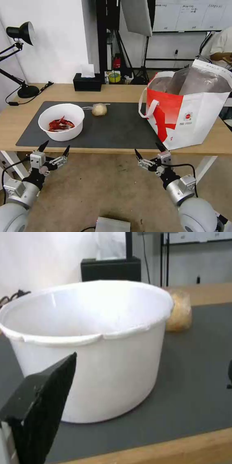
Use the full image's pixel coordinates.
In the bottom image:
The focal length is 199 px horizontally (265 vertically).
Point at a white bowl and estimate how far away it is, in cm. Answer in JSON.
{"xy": [87, 341], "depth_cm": 18.1}
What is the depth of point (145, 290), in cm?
33.3
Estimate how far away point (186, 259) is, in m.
2.95
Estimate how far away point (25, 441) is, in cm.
7.7
